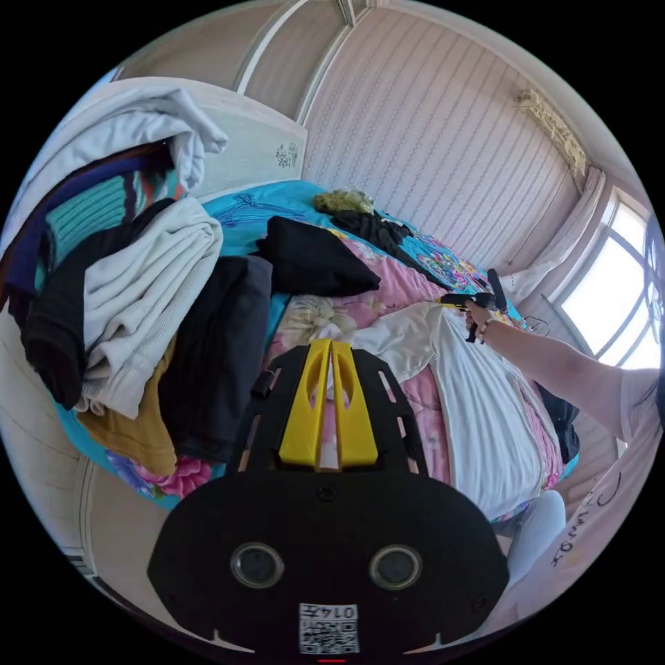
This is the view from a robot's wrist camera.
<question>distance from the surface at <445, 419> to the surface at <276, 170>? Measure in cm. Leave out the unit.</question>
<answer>186.6</answer>
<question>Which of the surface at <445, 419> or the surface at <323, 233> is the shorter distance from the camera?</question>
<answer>surface at <445, 419></answer>
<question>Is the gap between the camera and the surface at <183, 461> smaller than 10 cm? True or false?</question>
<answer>False</answer>
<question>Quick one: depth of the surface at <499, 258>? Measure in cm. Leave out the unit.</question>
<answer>197.3</answer>
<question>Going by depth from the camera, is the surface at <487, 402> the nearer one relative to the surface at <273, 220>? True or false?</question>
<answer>True</answer>
